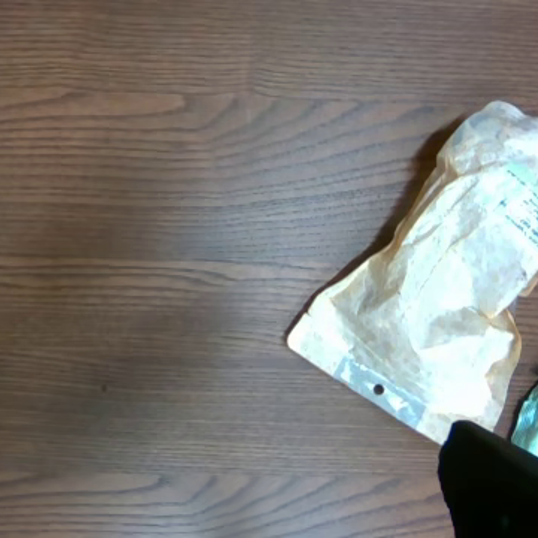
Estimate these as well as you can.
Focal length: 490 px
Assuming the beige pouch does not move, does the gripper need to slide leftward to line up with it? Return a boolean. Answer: False
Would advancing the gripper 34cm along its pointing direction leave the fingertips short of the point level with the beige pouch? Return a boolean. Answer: False
